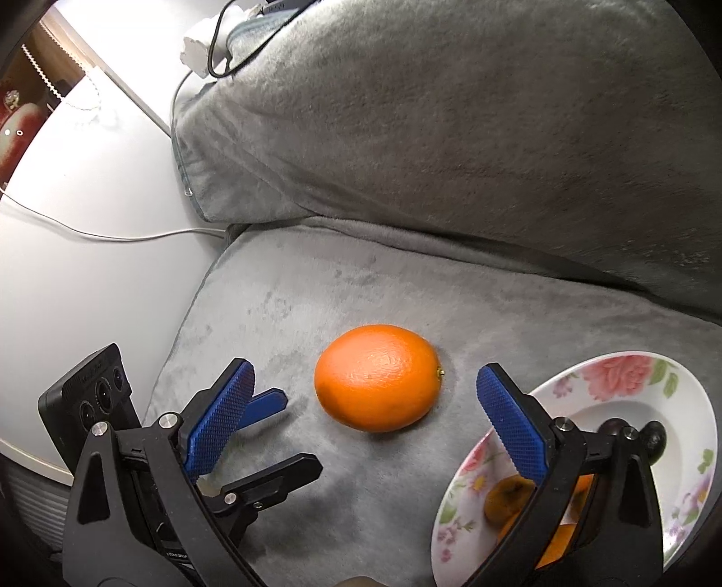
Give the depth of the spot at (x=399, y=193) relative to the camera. ~17.6 centimetres
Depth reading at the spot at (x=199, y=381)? ~28.4 centimetres
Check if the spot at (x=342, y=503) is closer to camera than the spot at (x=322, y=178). Yes
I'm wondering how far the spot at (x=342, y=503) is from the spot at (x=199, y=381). ~23.1 centimetres
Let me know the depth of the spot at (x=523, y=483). ~10.2 centimetres
